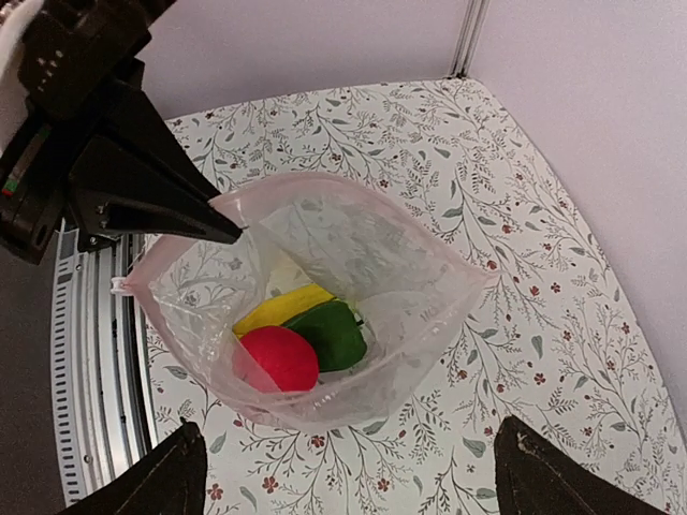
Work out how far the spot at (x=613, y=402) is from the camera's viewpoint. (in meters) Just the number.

0.387

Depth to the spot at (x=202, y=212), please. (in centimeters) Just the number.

14.3

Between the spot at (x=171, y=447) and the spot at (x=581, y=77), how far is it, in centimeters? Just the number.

67.9

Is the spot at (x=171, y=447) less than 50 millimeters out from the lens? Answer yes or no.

No.

